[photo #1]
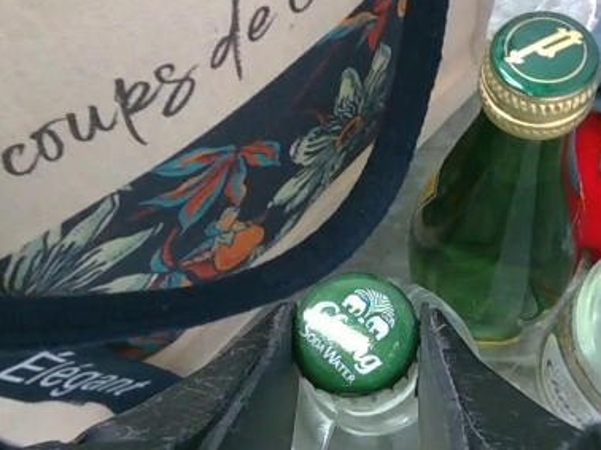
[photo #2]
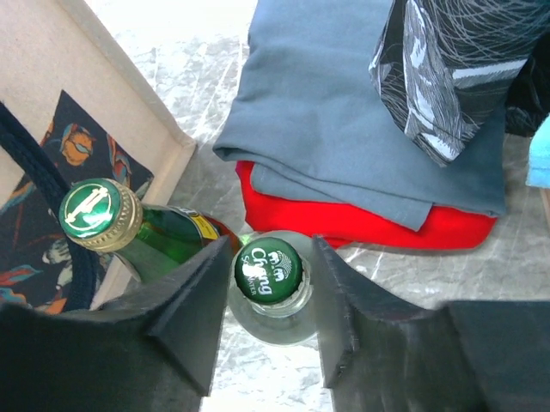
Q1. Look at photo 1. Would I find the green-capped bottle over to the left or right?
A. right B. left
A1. A.

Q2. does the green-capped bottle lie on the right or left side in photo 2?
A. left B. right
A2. A.

